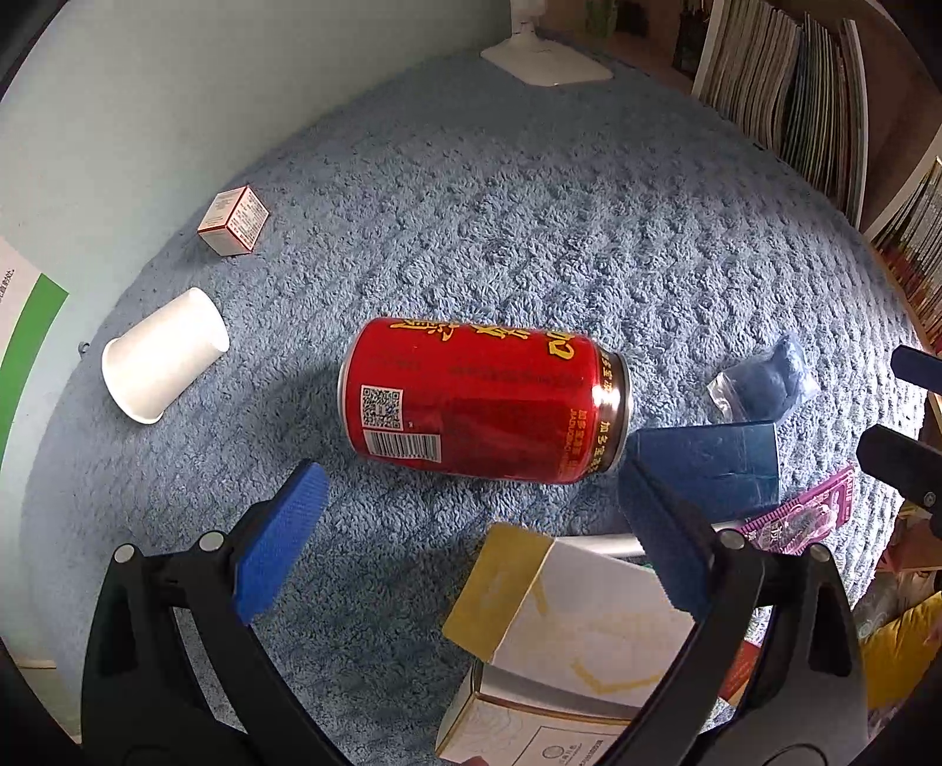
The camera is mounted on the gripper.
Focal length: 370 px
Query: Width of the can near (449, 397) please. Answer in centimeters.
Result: around 6.3 cm
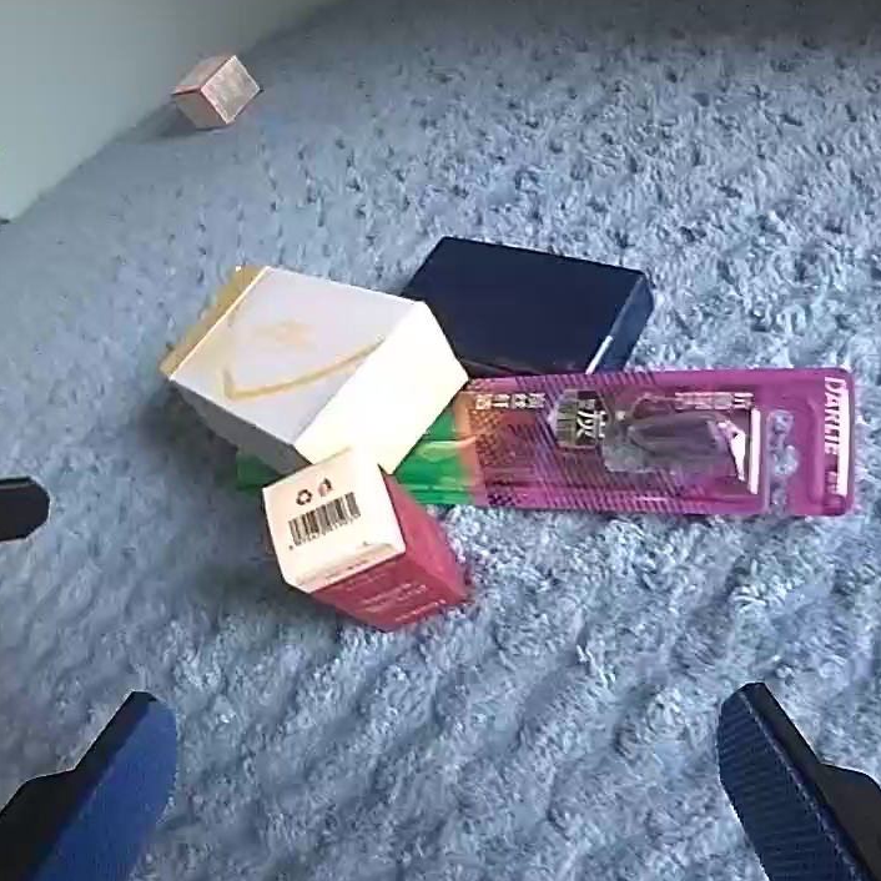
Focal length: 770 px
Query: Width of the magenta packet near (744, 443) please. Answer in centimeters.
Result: around 4.5 cm
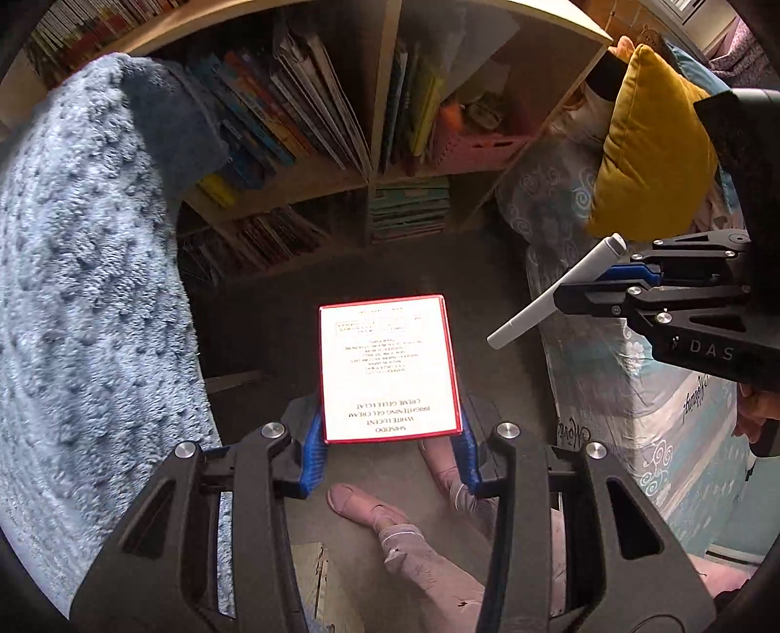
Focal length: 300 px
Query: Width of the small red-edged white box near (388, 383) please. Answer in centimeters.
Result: around 3.9 cm
